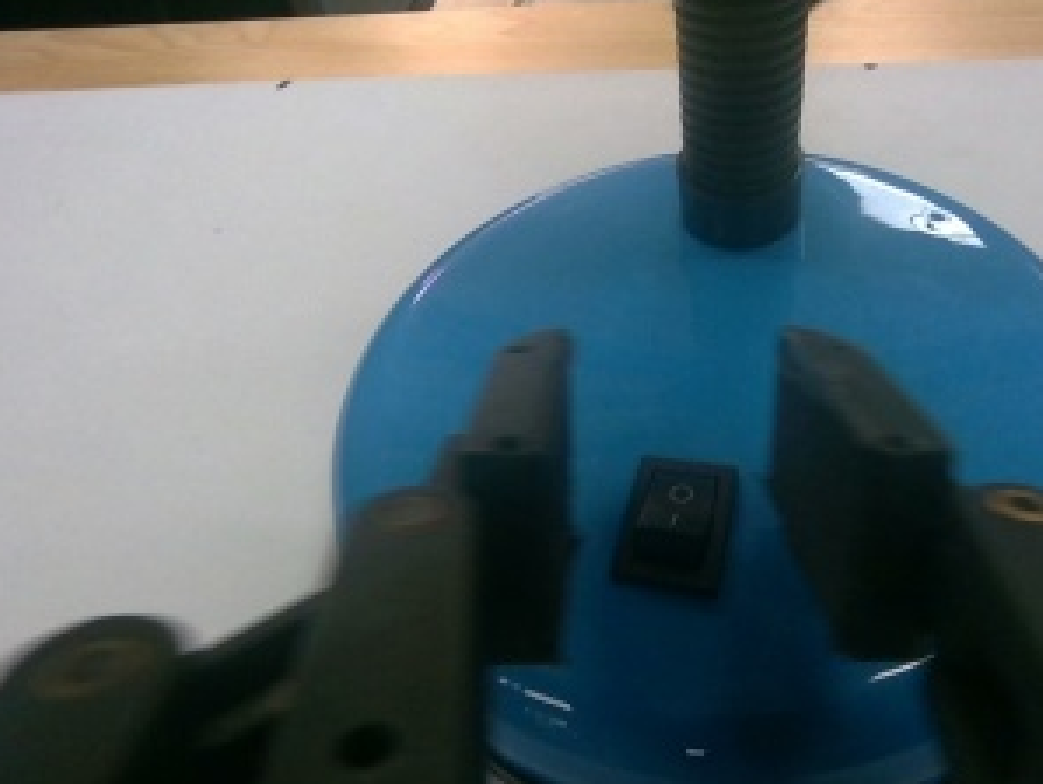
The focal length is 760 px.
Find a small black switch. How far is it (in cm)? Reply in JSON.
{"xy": [673, 547], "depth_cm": 10.9}
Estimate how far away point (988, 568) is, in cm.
6.2
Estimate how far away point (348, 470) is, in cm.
12.9
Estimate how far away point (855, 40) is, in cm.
27.7
